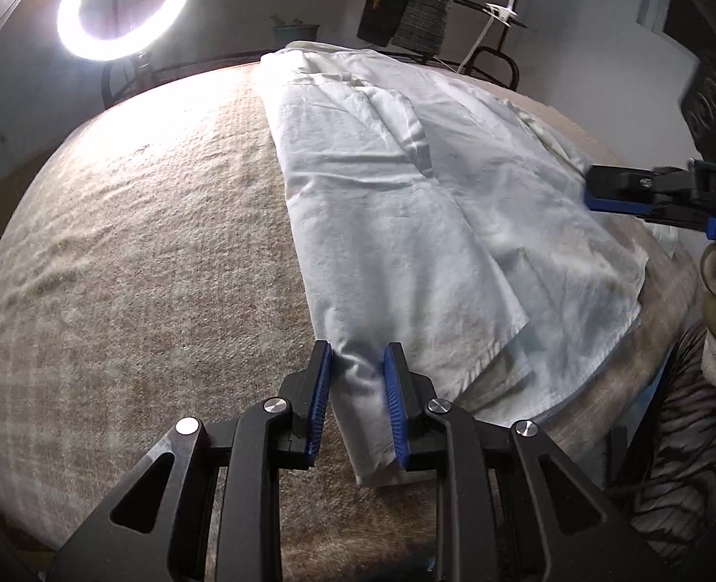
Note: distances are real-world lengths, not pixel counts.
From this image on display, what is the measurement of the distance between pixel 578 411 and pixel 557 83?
5.342 feet

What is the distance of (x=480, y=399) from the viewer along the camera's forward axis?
0.119 m

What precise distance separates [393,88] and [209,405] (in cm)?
40.1

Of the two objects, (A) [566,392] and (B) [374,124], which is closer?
(A) [566,392]

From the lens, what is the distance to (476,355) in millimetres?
125

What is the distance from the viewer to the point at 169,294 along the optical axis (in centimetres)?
13.9

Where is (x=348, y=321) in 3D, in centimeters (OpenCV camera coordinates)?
(-0.4, 1.3, 12.7)

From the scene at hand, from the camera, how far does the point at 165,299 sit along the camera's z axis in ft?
0.449

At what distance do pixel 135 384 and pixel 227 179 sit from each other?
0.156 meters

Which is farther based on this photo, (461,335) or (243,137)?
(243,137)

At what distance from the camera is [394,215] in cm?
16.6

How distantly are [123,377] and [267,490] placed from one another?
4.70 inches

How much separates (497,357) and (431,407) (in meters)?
0.066

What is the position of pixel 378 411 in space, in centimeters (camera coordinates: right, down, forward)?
(0.8, 4.8, 10.9)

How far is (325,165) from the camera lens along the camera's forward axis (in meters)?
0.182

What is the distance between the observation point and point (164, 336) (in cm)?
12.7

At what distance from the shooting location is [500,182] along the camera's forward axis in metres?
0.219

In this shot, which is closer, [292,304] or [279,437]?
[279,437]

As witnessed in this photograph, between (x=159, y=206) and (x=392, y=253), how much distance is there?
0.173m

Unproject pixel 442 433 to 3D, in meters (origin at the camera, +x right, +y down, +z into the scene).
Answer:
(0.024, 0.040, 0.072)

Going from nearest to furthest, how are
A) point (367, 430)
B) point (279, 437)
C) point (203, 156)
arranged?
point (279, 437) < point (367, 430) < point (203, 156)

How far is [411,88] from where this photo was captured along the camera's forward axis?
0.329 meters

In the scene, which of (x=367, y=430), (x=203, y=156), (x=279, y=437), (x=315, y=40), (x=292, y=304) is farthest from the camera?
(x=315, y=40)
